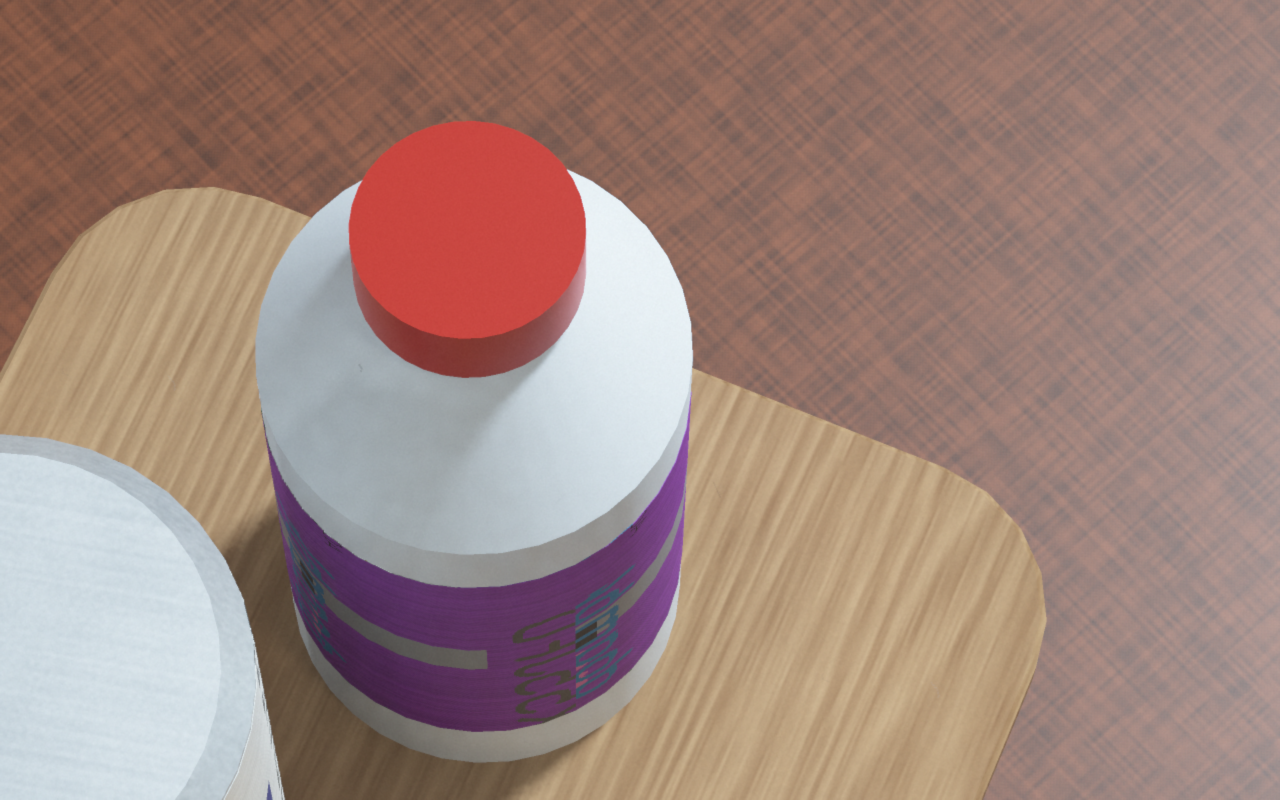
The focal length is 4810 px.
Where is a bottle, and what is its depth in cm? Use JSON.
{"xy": [478, 444], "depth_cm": 62.1}
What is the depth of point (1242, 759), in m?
0.874
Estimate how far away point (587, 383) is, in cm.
62.3
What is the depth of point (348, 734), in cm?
71.6
